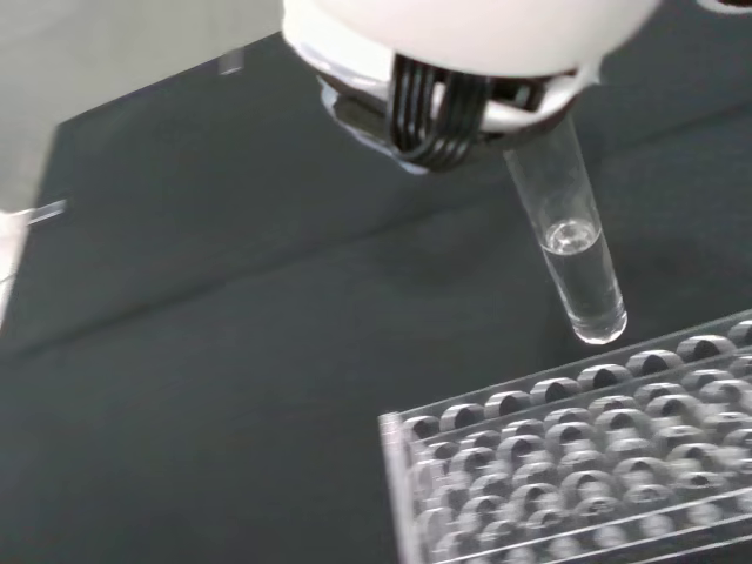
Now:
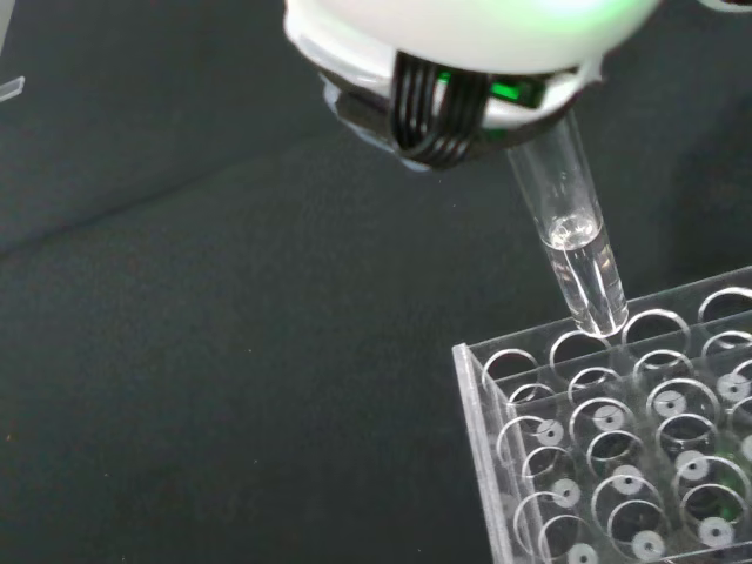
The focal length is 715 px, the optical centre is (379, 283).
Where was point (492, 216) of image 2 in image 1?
[430, 325]
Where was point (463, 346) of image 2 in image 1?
[392, 414]
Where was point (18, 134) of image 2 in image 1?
[63, 246]
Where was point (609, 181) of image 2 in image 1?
[511, 303]
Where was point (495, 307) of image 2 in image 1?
[428, 392]
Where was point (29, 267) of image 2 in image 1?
[71, 355]
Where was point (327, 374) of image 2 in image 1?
[304, 441]
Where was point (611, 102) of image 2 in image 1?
[516, 246]
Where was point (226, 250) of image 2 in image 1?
[230, 345]
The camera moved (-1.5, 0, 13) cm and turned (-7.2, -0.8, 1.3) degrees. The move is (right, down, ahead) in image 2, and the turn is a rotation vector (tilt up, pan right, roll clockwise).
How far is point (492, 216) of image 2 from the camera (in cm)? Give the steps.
In image 1: (430, 325)
Lens distortion: small
With the camera's turn undone = (430, 325) rotated by (7.2, 0.8, -1.3) degrees = (440, 234)
Disparity in x = 440 - 492 = -52 px
Pixels from centre = 440 - 379 = 61 px
Depth = (focal length * move right - pixels from centre * move ahead) / disparity = (715 * (-1.5) - 61 * 13) / (-52) = (-1072.5 - 793) / (-52) = -1865.5 / (-52) = 35.9 cm
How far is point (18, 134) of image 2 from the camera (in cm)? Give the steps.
In image 1: (63, 246)
Lens distortion: small
With the camera's turn undone = (63, 246) rotated by (7.2, 0.8, -1.3) degrees = (69, 163)
Disparity in x = 69 - 18 = 51 px
Pixels from centre = 69 - 379 = -310 px
Depth = (focal length * move right - pixels from centre * move ahead) / disparity = (715 * (-1.5) - (-310) * 13) / 51 = (-1072.5 - (-4030)) / 51 = 2957.5 / 51 = 58.0 cm
